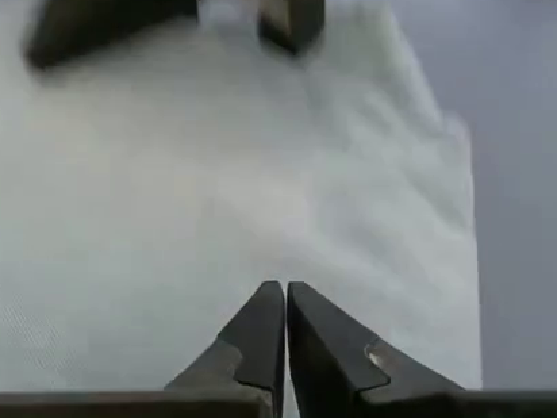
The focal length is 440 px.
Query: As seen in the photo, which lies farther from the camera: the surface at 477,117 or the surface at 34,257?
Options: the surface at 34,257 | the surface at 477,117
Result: the surface at 477,117
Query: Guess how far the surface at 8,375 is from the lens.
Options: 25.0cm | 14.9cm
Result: 14.9cm
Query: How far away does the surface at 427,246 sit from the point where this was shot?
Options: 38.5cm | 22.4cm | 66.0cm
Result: 22.4cm
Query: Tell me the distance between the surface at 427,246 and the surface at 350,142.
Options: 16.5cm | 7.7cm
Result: 7.7cm
